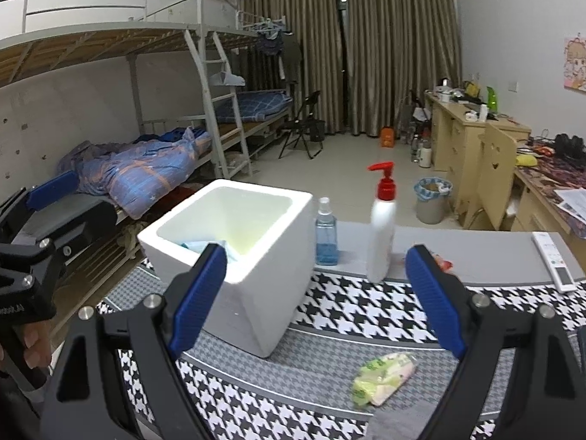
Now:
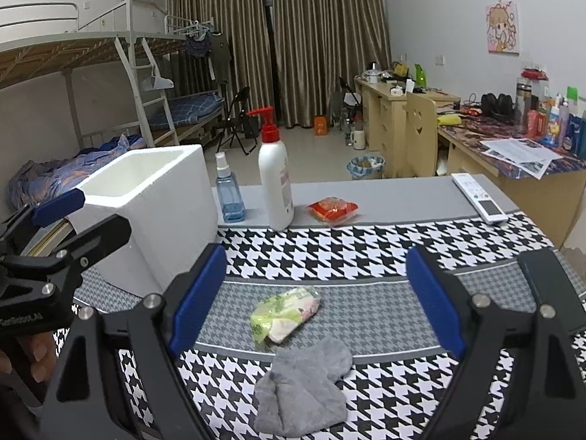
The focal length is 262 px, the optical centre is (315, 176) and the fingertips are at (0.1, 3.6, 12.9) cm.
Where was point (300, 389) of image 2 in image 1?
out of view
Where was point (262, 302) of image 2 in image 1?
[367, 368]
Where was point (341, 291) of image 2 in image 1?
[434, 355]
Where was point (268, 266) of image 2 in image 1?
[366, 323]
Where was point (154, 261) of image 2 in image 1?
[258, 327]
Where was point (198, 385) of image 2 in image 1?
[292, 438]
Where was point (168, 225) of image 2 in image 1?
[275, 286]
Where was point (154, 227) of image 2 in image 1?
[262, 293]
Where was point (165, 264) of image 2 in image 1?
[267, 328]
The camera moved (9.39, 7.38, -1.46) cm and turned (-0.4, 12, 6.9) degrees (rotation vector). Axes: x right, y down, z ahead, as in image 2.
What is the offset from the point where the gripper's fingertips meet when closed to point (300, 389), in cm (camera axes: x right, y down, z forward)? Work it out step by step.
Match in image 1: out of view, so can't triangulate
Depth ≈ 18.2 cm
Right of the camera ≈ -1.4 cm
Down from the camera ≈ 19.7 cm
Offset = (right, down, depth) - fingertips = (-1.4, 19.7, 18.2) - (0.1, 3.6, 12.9) = (-1.5, 16.1, 5.3) cm
Would closing now pinch that exact spot? no
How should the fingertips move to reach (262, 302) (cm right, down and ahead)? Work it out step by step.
Match in image 1: (367, 368)
Lens distortion: too large to triangulate
Depth ≈ 26.6 cm
Right of the camera ≈ -5.9 cm
Down from the camera ≈ 14.2 cm
Offset = (right, down, depth) - fingertips = (-5.9, 14.2, 26.6) - (0.1, 3.6, 12.9) = (-6.0, 10.6, 13.7) cm
Would closing now pinch that exact spot? no
